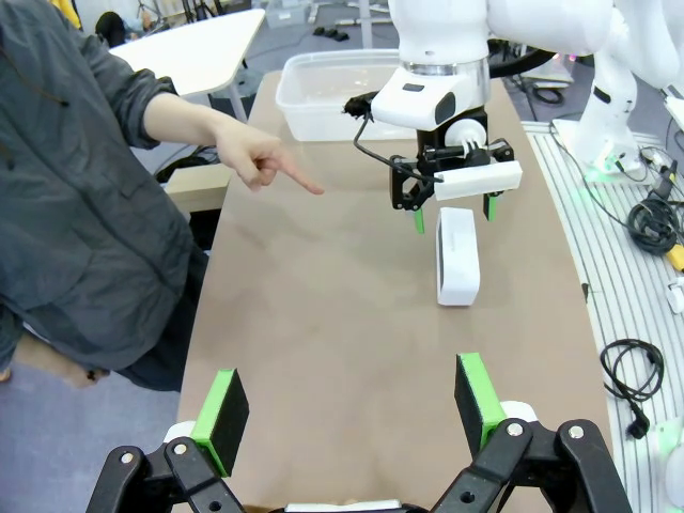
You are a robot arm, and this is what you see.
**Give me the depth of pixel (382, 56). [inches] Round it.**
29 inches

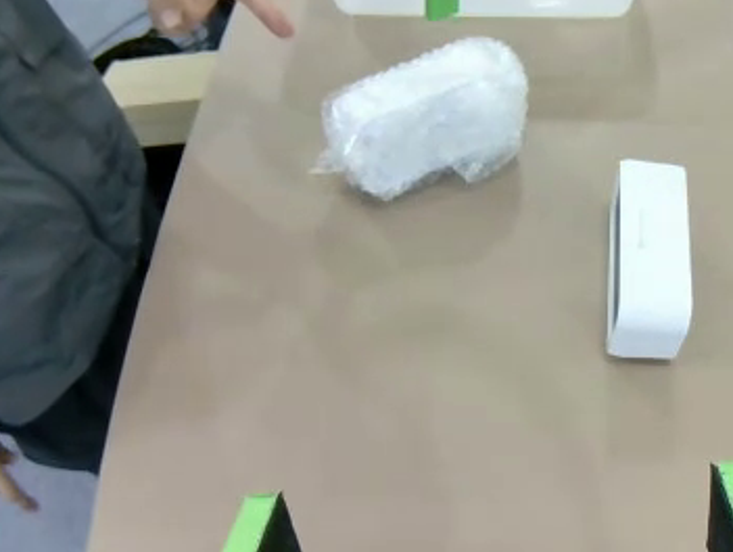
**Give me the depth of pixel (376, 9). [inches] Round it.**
28 inches

